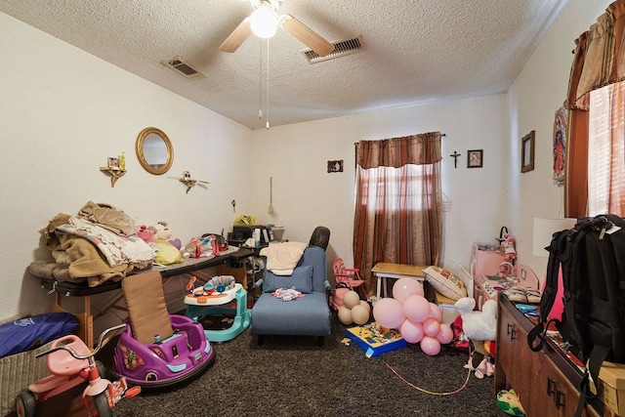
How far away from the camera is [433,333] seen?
231cm

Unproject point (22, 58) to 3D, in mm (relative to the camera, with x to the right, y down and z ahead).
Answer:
(-2164, -1124, 1916)

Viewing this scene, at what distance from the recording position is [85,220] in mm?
2098

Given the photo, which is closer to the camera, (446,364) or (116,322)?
(446,364)

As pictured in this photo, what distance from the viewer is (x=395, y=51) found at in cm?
222

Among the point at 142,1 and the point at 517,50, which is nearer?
the point at 142,1

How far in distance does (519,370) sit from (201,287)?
8.26ft

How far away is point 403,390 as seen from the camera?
6.01ft

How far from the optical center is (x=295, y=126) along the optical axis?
4.15 m

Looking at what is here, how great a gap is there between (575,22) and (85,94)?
12.2ft

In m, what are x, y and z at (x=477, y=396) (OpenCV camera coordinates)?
(1.14, 1.29, 1.77)

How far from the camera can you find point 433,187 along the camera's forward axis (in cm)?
326

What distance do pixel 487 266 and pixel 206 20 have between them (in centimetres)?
345

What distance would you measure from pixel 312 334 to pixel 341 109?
2.83 m

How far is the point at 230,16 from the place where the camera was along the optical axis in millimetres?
1820

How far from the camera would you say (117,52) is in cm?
227

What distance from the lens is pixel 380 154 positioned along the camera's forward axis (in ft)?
11.6

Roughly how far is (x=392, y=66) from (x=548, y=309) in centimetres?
227

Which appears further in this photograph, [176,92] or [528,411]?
[176,92]

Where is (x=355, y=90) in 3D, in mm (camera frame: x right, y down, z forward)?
(501, -1363, 2957)

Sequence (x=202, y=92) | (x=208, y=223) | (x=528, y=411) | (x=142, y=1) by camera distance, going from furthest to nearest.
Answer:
(x=208, y=223) → (x=202, y=92) → (x=142, y=1) → (x=528, y=411)

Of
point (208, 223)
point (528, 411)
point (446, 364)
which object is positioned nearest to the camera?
point (528, 411)

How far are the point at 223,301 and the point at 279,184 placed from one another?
7.54 feet
